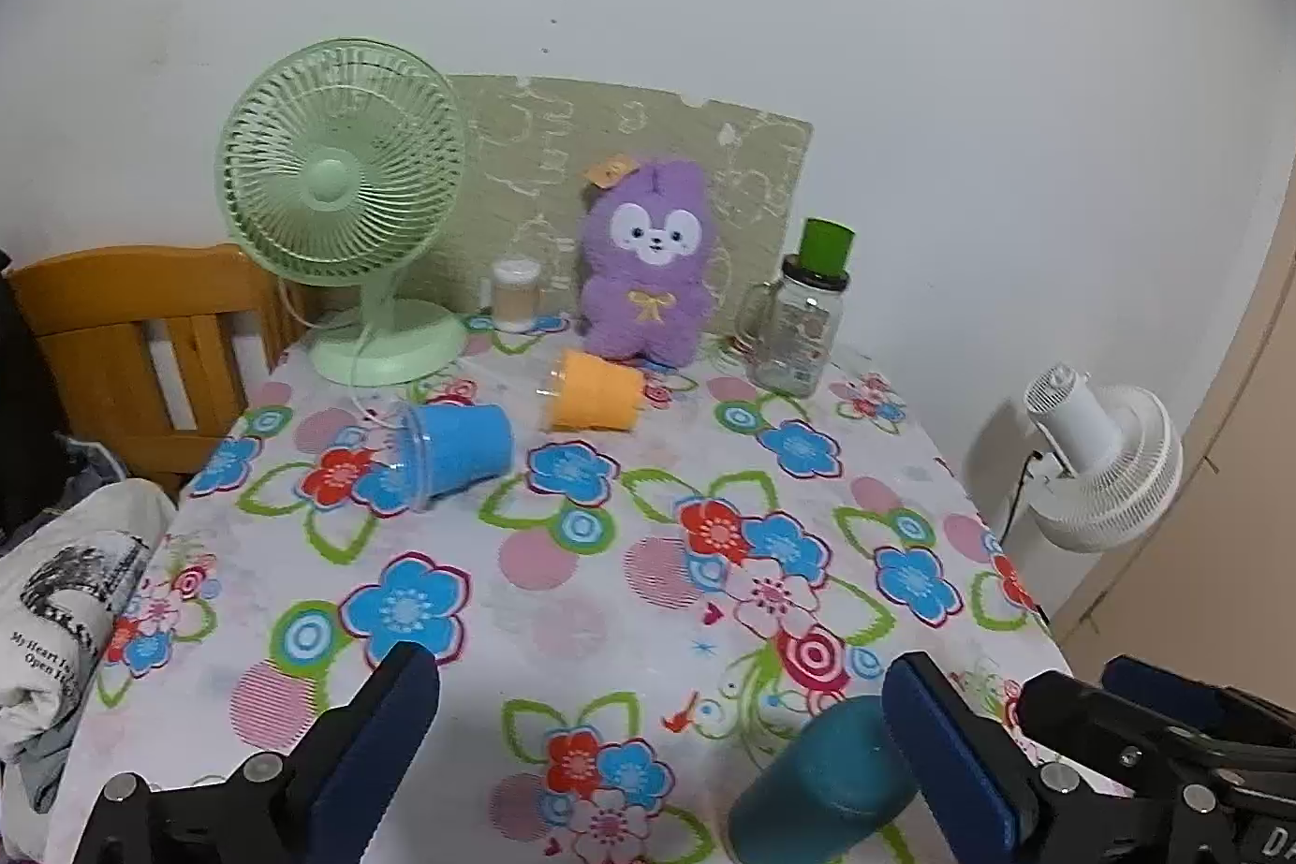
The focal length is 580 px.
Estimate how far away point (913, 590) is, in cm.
41.5
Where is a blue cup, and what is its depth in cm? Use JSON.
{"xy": [840, 778], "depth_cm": 18.2}
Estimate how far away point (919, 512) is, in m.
0.49
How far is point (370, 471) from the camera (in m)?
0.42
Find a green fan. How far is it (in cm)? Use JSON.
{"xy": [341, 153], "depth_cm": 33.0}
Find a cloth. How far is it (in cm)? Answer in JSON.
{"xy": [638, 609], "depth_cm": 36.5}
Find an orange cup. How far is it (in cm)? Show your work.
Location: (591, 394)
Endpoints: (544, 389), (642, 389)
Size in the image = 642 − 544 = 98 px
True size ≈ 8.2 cm
Depth = focal length × true size ÷ size in the image = 580 × 8.2 ÷ 98 = 48.5 cm
